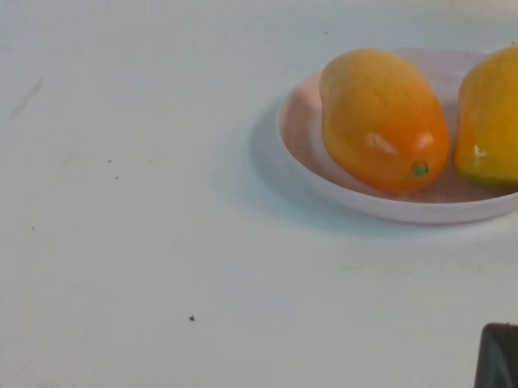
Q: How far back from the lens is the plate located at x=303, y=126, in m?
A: 0.383m
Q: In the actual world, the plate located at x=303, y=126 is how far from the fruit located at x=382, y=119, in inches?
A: 3.6in
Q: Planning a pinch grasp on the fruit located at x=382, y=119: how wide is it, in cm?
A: 6.6cm
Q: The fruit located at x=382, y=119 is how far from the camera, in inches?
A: 11.8in
